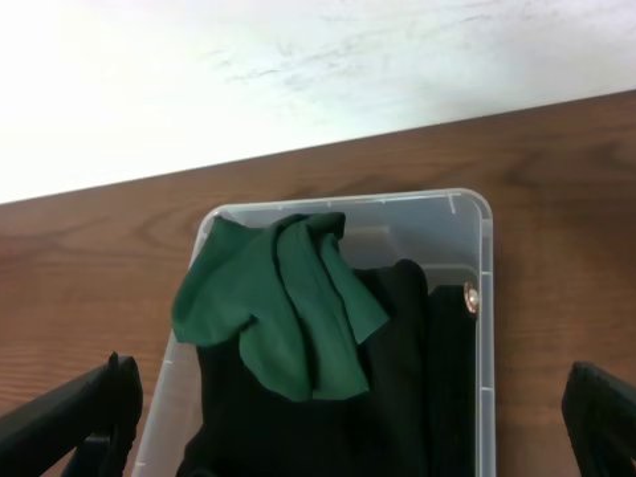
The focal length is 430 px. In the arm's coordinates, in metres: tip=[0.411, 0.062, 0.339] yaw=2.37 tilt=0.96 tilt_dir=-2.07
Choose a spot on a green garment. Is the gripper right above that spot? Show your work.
Green garment: at (270, 289)
Where the gripper would land: (475, 438)
Offset right in the image ≈ -0.134 m
Offset up in the image ≈ 0.104 m
Image right, in the arm's axes = (cos(yaw), sin(yaw)) = (cos(2.37), sin(2.37)) = (-0.717, 0.697)
Image up, in the arm's axes = (-sin(yaw), cos(yaw)) = (-0.697, -0.717)
Move = offset right × image right + offset up × image up = -0.134 × (-0.717, 0.697) + 0.104 × (-0.697, -0.717) = (0.024, -0.168) m
Goal = tip + move = (0.411, 0.062) + (0.024, -0.168) = (0.435, -0.106) m
Length of the move = √(0.024² + (-0.168)²) = 0.170 m
Lined up (within 0.02 m)? 0.170 ≥ 0.02, so no
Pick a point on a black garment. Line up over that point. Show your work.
Black garment: at (451, 322)
Where the gripper would land: (475, 438)
Offset right in the image ≈ -0.010 m
Offset up in the image ≈ 0.080 m
Image right, in the arm's axes = (cos(yaw), sin(yaw)) = (cos(2.37), sin(2.37)) = (-0.717, 0.697)
Image up, in the arm's axes = (-sin(yaw), cos(yaw)) = (-0.697, -0.717)
Move = offset right × image right + offset up × image up = -0.010 × (-0.717, 0.697) + 0.080 × (-0.697, -0.717) = (-0.049, -0.064) m
Goal = tip + move = (0.411, 0.062) + (-0.049, -0.064) = (0.362, -0.002) m
Length of the move = √((-0.049)² + (-0.064)²) = 0.081 m
Lined up before the move (within 0.02 m)? 0.081 ≥ 0.02, so no
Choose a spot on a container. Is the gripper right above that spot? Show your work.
Container: at (429, 227)
Where the gripper would land: (475, 438)
Offset right in the image ≈ -0.022 m
Offset up in the image ≈ 0.178 m
Image right, in the arm's axes = (cos(yaw), sin(yaw)) = (cos(2.37), sin(2.37)) = (-0.717, 0.697)
Image up, in the arm's axes = (-sin(yaw), cos(yaw)) = (-0.697, -0.717)
Move = offset right × image right + offset up × image up = -0.022 × (-0.717, 0.697) + 0.178 × (-0.697, -0.717) = (-0.108, -0.143) m
Goal = tip + move = (0.411, 0.062) + (-0.108, -0.143) = (0.303, -0.081) m
Length of the move = √((-0.108)² + (-0.143)²) = 0.179 m
Lined up (within 0.02 m)? 0.179 ≥ 0.02, so no
